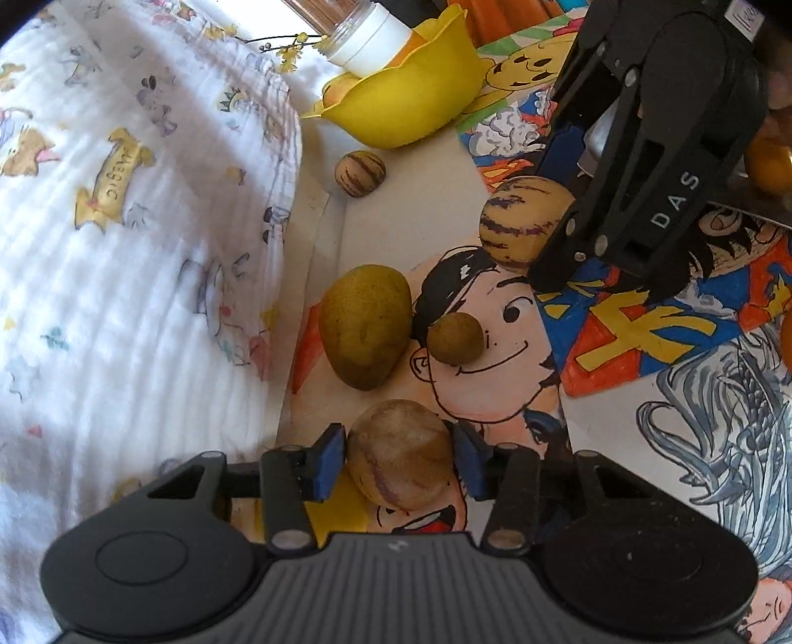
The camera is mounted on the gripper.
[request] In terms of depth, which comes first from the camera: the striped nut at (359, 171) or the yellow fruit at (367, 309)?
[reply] yellow fruit
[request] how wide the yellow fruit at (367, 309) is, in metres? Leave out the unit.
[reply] 0.051
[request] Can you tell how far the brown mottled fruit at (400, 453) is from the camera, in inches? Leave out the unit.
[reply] 5.5
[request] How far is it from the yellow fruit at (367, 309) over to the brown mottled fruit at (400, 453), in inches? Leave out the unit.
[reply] 3.2
